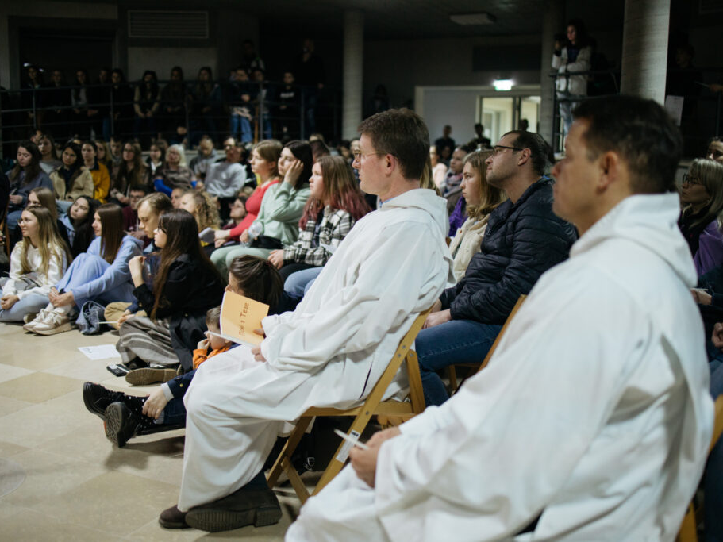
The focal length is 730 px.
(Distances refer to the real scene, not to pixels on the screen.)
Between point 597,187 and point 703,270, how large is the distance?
2.65m

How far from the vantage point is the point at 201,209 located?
5.93m

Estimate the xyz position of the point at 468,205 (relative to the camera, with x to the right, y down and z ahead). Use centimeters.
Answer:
(63, -39, 429)

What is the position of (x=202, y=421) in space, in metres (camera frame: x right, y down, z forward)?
(-0.52, 0.49, 2.37)

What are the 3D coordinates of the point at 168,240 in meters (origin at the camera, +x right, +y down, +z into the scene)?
(-1.09, -0.17, 4.10)

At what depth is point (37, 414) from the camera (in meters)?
3.65

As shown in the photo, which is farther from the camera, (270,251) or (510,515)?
(270,251)

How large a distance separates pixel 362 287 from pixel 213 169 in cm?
679

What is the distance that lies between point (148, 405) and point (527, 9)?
11.4 meters

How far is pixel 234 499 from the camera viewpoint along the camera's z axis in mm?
2513

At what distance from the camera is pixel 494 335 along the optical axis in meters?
2.94

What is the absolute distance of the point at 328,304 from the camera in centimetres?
240

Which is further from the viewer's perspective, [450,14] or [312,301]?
[450,14]

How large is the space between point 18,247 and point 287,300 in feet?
10.0

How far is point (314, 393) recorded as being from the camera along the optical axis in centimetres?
239

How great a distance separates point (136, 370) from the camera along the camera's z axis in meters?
4.07

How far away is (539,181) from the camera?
9.87 ft

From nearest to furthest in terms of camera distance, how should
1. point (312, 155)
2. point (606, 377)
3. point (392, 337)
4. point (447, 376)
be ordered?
point (606, 377)
point (392, 337)
point (447, 376)
point (312, 155)

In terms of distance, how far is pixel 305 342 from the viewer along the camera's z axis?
2.36 metres

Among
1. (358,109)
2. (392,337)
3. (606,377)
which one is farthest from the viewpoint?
(358,109)

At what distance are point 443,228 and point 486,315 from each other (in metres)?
0.50

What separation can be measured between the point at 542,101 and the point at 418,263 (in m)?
10.7

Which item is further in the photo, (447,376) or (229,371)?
(447,376)
